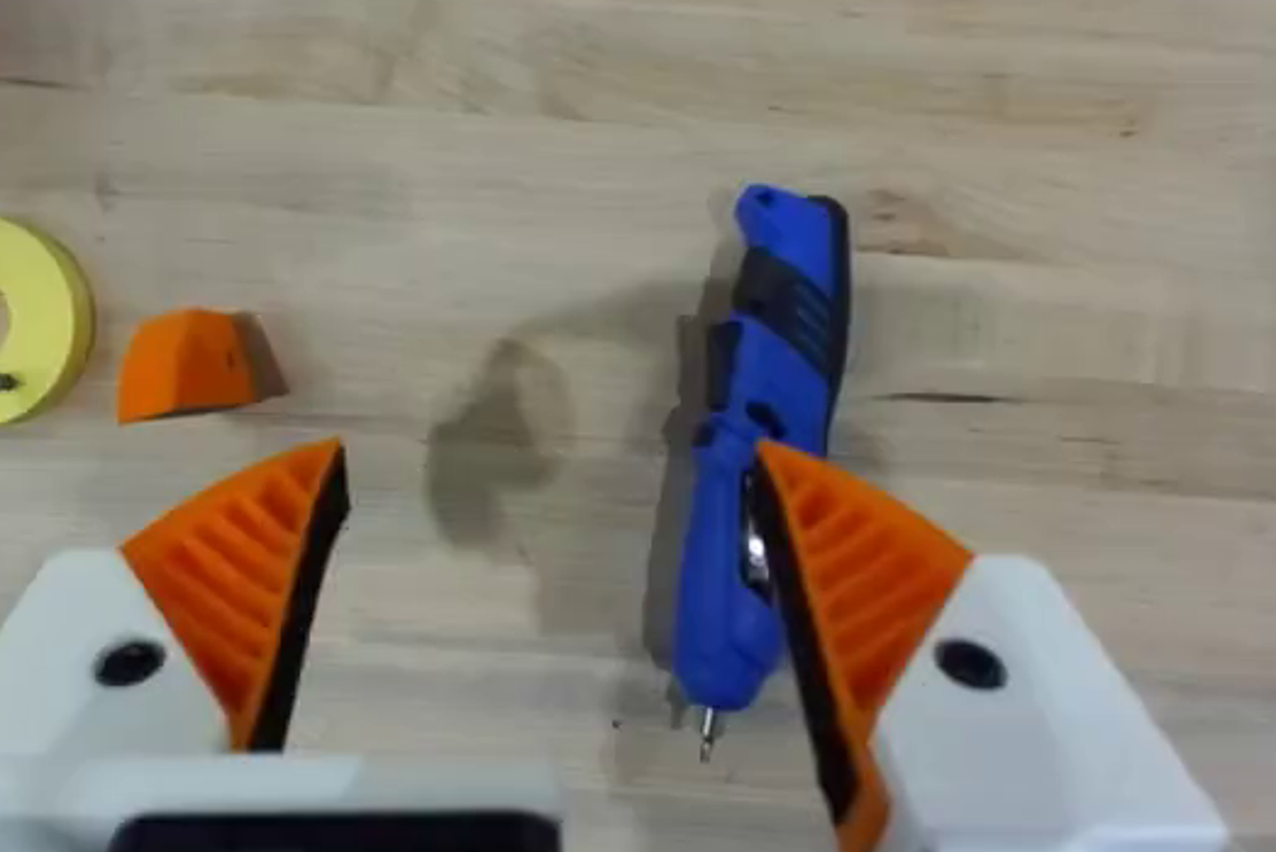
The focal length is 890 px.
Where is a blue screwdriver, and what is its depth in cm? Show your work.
Location: (777, 347)
Opposite edges: (700, 732), (806, 198)
Apparent span = sqrt((806 - 700)^2 + (732 - 198)^2) = 544 px
Actual span ≈ 22.9 cm
Distance from the camera = focal length * actual span / apparent span = 890 * 22.9 / 544 = 37.5 cm
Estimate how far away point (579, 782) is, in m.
0.391
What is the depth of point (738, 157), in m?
0.377
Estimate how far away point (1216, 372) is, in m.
0.381
